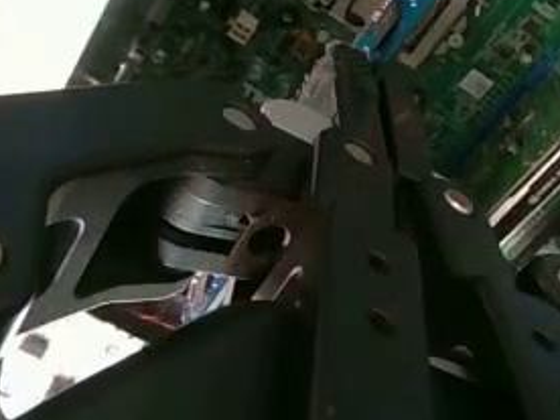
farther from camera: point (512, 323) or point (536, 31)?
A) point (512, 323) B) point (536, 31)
B) point (536, 31)
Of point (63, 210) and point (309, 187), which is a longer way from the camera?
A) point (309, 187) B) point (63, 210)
A) point (309, 187)
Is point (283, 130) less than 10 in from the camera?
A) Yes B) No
A) Yes
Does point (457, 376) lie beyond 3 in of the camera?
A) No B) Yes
B) Yes
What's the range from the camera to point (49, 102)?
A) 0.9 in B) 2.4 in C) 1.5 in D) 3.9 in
D) 3.9 in
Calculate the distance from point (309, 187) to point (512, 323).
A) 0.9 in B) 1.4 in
B) 1.4 in
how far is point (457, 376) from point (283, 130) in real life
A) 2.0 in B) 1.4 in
A) 2.0 in
